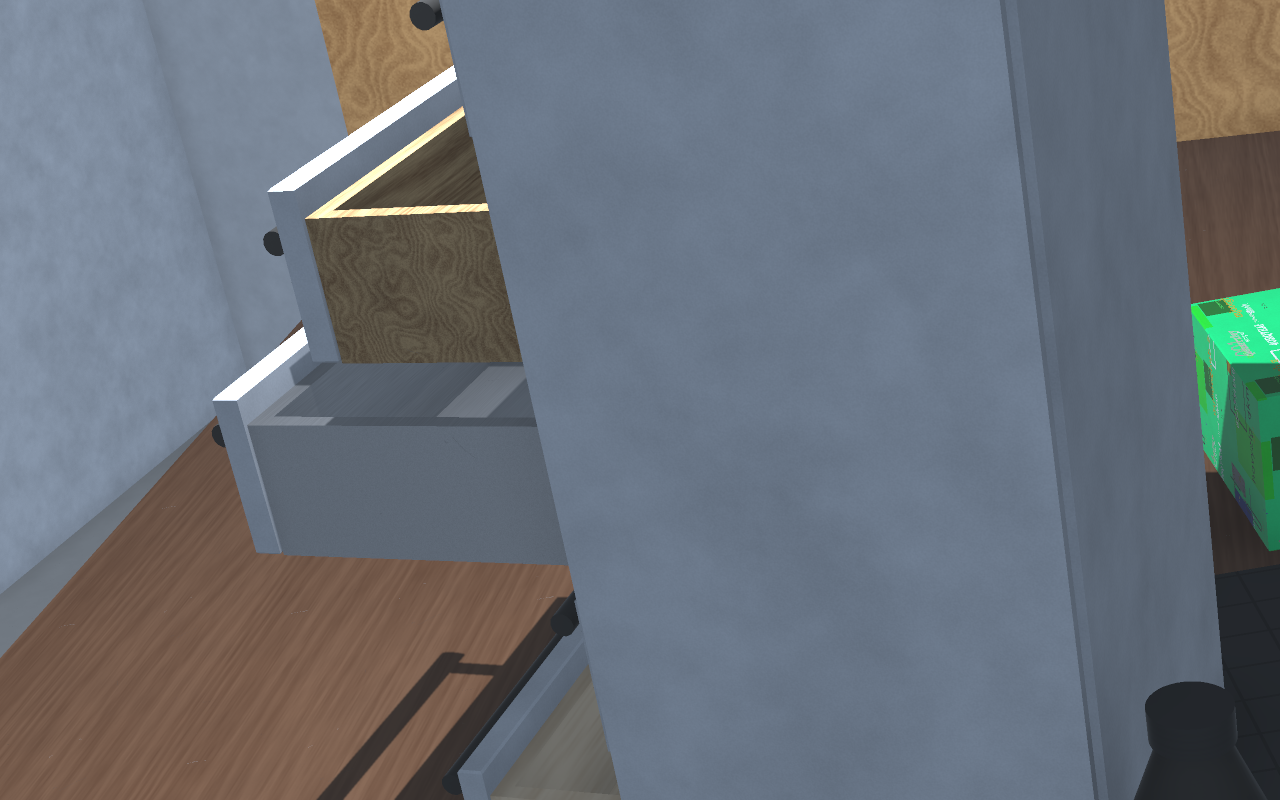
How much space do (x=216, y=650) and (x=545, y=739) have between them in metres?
0.358

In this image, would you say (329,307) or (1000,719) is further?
(329,307)

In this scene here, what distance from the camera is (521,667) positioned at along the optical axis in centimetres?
114.2

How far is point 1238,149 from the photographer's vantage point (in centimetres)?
168.1

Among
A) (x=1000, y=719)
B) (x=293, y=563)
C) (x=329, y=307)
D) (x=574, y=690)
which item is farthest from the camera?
(x=293, y=563)

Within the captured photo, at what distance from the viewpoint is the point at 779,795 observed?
811 mm

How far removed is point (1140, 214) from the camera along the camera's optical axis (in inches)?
31.99

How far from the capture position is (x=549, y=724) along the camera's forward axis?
3.090 ft

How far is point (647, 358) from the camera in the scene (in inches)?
29.39

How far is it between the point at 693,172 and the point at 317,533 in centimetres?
25.8

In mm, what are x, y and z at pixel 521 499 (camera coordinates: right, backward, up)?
(-46, -822, -39)

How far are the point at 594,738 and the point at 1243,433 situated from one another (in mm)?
394

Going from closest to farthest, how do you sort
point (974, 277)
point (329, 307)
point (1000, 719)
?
1. point (974, 277)
2. point (1000, 719)
3. point (329, 307)

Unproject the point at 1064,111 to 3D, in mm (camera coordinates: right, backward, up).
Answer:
(141, -701, 96)

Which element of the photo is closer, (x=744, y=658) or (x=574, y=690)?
(x=744, y=658)

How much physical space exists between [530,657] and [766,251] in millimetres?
491

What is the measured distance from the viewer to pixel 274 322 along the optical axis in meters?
4.184

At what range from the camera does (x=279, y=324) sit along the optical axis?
418.1 centimetres

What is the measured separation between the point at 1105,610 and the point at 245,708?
562 mm

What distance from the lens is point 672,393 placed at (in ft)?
2.457

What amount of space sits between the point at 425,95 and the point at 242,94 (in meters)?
3.186

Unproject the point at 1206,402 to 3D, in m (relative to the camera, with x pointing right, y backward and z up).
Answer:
(0.320, -1.194, -0.001)
